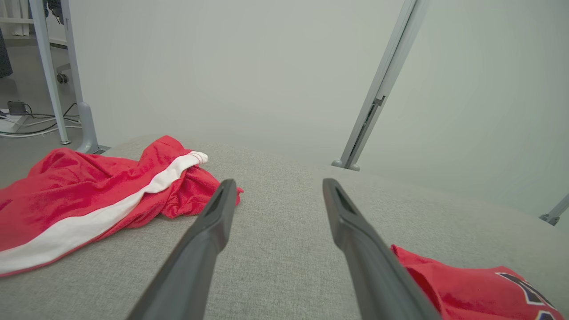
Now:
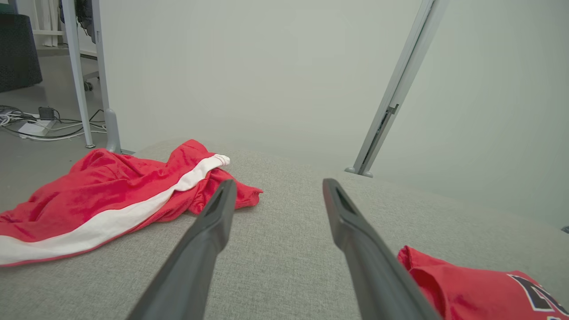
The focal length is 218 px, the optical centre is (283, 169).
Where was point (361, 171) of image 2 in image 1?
[348, 164]
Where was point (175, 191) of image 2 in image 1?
[145, 193]
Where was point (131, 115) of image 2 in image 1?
[107, 109]
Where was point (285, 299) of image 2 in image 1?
[267, 309]
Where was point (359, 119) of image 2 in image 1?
[346, 111]
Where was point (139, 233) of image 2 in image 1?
[105, 241]
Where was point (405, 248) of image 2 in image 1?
[392, 247]
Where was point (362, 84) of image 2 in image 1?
[348, 75]
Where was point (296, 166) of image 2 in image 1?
[281, 161]
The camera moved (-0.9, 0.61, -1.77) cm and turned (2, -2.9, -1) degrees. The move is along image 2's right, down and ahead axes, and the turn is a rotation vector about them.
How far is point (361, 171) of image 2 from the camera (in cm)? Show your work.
Match in image 1: (348, 164)
Lens distortion: small
With the camera's turn undone = (348, 164) rotated by (-2, 2.9, 1) degrees = (360, 173)
Disparity in y = 173 - 171 = 2 px, too small to triangulate
Depth: about 83.7 cm
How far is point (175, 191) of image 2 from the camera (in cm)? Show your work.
Match in image 1: (145, 193)
Lens distortion: small
With the camera's turn undone = (145, 193) rotated by (-2, 2.9, 1) degrees = (159, 198)
Disparity in x = 159 - 175 = -16 px
Pixels from centre = 159 - 283 = -124 px
Depth = (focal length * move right - pixels from centre * move ahead) / disparity = (218 * (-0.9) - (-124) * (-1.77)) / (-16) = (-196.2 - 219.48) / (-16) = -415.68 / (-16) = 26.0 cm
